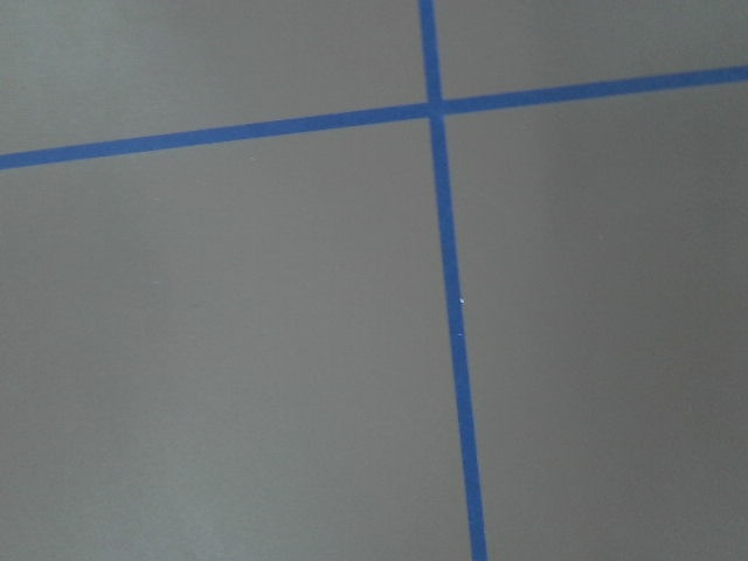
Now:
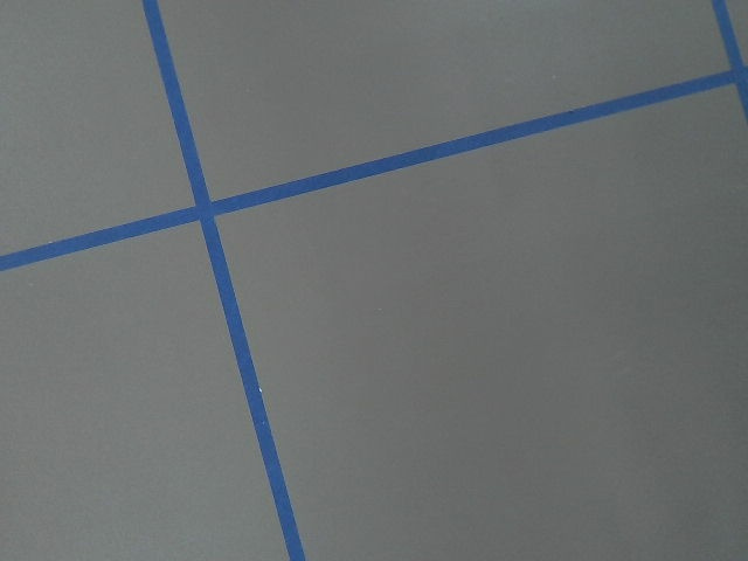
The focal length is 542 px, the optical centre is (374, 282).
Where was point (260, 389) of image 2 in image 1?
[461, 300]
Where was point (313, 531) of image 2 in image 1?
[491, 451]
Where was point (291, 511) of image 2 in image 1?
[472, 427]
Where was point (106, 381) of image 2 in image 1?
[312, 265]
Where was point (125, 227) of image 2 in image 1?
[354, 114]
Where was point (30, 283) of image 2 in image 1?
[254, 157]
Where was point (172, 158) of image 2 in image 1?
[411, 49]
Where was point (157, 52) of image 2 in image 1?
out of view
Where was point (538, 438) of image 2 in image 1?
[746, 403]
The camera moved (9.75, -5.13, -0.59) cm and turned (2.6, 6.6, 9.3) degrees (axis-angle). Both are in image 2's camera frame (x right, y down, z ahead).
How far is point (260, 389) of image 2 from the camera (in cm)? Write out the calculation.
Match in image 1: (461, 300)
Lens distortion: small
With the camera's turn undone = (461, 300) rotated by (-2.6, -6.6, -9.3) degrees = (402, 315)
Parallax in x = 402 - 260 = 142 px
Pixels from centre = 402 - 374 = 28 px
Depth = (focal length * move right - pixels from centre * move ahead) / parallax = (542 * 9.75 - 28 * (-0.59)) / 142 = (5284.5 - (-16.52)) / 142 = 5301.02 / 142 = 37.3 cm
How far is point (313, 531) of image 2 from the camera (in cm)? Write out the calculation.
Match in image 1: (491, 451)
Lens distortion: small
With the camera's turn undone = (491, 451) rotated by (-2.6, -6.6, -9.3) degrees = (456, 458)
Parallax in x = 456 - 313 = 143 px
Pixels from centre = 456 - 374 = 82 px
Depth = (focal length * move right - pixels from centre * move ahead) / parallax = (542 * 9.75 - 82 * (-0.59)) / 143 = (5284.5 - (-48.38)) / 143 = 5332.88 / 143 = 37.3 cm
